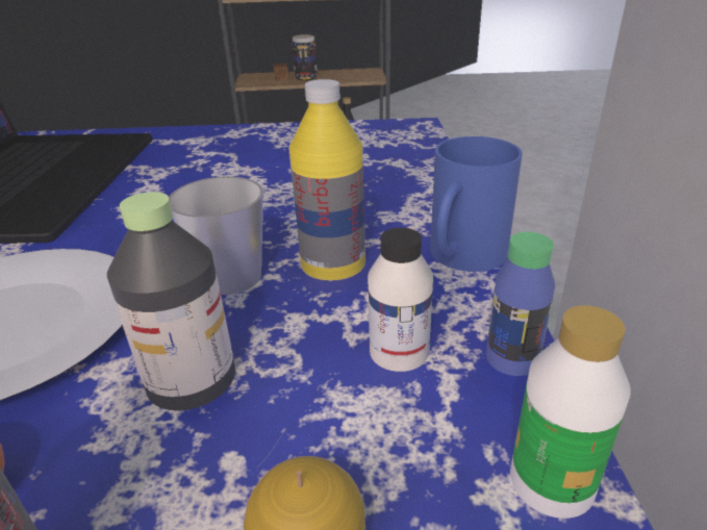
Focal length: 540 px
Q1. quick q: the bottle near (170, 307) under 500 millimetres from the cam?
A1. Yes.

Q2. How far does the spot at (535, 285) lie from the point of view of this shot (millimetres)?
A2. 377 millimetres.

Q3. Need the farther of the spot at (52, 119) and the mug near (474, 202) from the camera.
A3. The spot at (52, 119).

